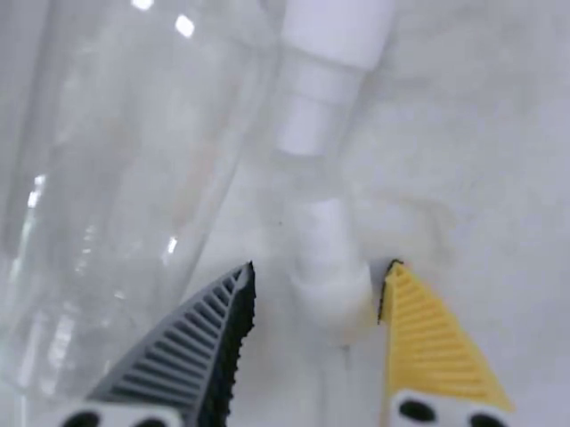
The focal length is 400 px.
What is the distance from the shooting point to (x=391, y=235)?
130mm

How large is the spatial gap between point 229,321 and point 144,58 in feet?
0.27

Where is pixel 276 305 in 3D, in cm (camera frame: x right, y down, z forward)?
(-0.4, 3.3, 14.4)

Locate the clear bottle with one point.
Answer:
[126,178]

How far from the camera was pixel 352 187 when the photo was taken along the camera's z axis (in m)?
0.12

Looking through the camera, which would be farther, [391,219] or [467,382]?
[391,219]

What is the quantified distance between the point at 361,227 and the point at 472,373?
2.18 inches

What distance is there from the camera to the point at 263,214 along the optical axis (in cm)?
13.3

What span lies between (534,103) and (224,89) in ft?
0.29

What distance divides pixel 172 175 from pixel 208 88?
0.102ft

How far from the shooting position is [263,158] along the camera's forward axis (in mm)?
127

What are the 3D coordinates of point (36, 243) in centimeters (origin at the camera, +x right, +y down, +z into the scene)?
(-9.0, 1.0, 14.5)

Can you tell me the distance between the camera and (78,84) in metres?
0.12

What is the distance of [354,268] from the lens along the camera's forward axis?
0.12 meters

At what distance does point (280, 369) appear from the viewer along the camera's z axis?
0.15 meters

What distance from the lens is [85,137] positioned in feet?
0.43

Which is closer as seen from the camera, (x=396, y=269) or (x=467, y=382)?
(x=467, y=382)
